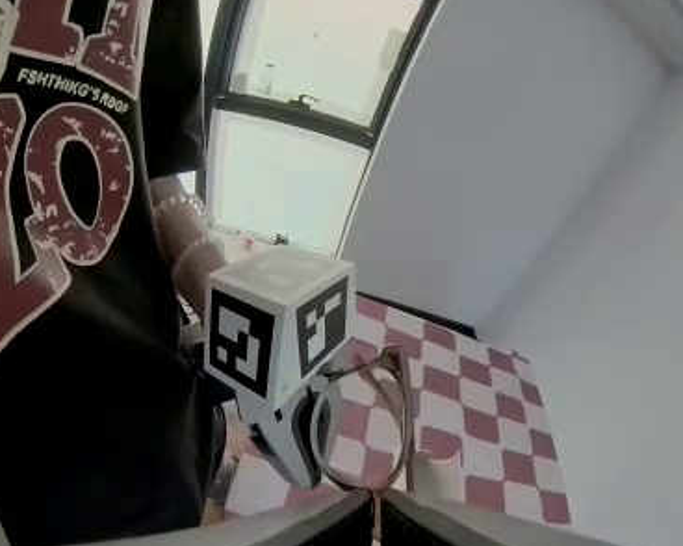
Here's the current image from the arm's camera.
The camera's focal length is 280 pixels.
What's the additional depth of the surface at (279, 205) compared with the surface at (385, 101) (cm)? 41.7 cm
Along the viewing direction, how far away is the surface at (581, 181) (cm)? 115.2 cm
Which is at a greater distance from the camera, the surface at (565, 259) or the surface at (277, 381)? the surface at (565, 259)
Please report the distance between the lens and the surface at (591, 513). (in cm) 50.8 cm
